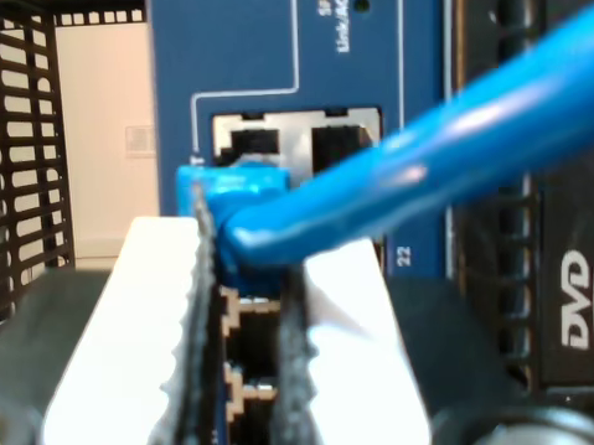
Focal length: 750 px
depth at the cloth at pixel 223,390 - Not in this picture.
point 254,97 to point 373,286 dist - 1.6 in.
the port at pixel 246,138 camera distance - 4.7 in.
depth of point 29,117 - 17.9 in.
